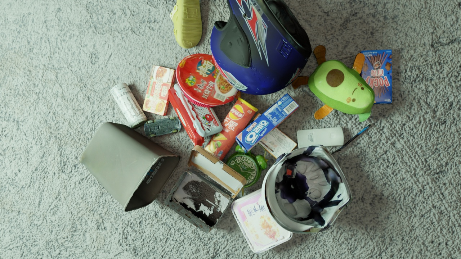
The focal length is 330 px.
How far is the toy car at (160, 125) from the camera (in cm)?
106.8
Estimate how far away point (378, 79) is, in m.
0.957
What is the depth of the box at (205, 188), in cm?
99.8
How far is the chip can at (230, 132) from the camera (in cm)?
101.7
